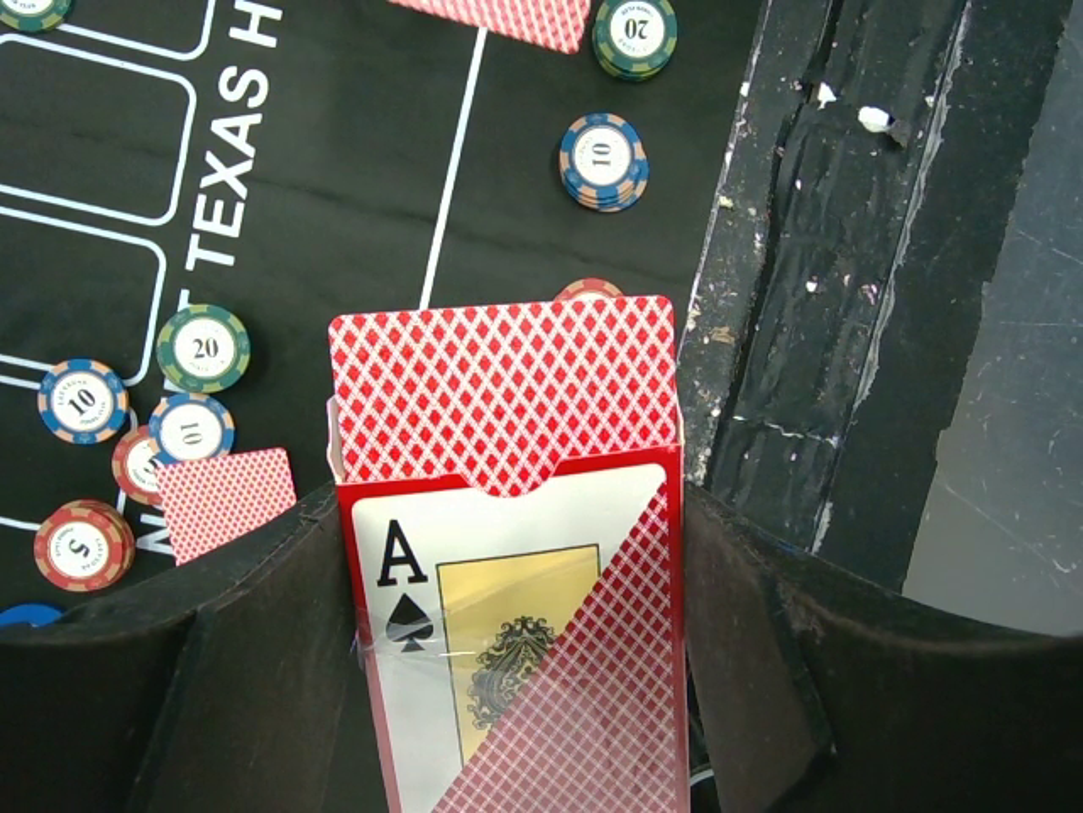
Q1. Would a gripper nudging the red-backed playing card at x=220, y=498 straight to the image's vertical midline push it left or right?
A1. right

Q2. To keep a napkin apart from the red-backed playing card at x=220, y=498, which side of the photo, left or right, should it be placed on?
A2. right

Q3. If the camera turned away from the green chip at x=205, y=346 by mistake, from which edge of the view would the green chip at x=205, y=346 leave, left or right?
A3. left

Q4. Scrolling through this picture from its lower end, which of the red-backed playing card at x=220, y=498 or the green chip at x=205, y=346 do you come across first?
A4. the red-backed playing card

